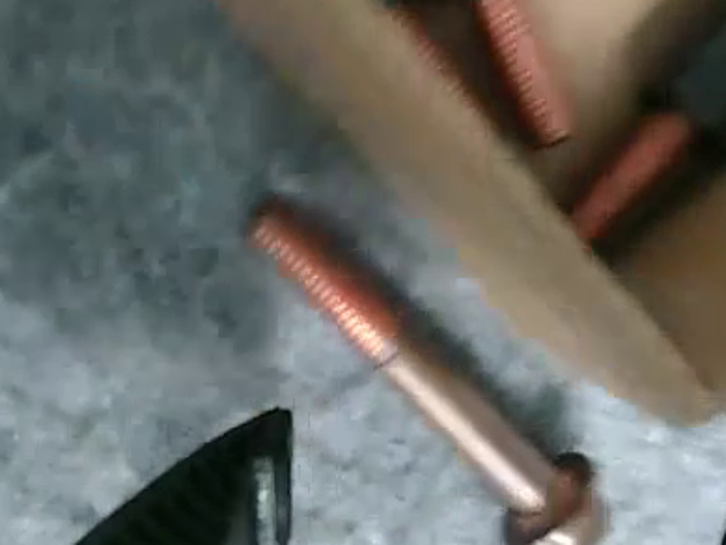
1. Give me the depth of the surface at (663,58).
about 14 centimeters
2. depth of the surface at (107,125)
about 13 centimeters
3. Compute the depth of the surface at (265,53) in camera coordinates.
about 13 centimeters
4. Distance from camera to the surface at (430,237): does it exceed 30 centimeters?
no
